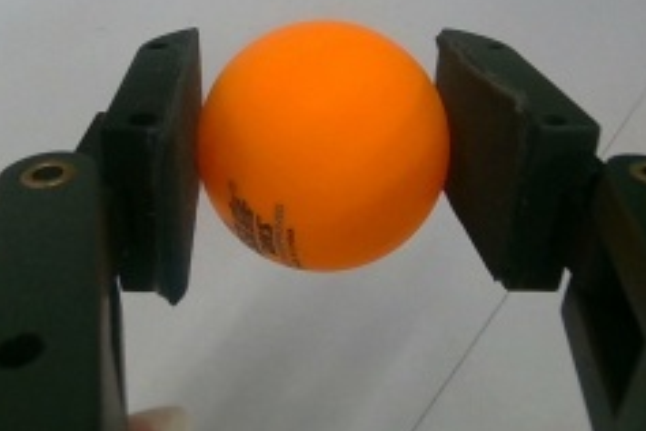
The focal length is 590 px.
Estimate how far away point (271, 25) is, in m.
0.22
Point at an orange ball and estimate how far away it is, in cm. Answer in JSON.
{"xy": [323, 145], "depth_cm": 9.6}
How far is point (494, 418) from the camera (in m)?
0.16
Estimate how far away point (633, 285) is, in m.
0.07
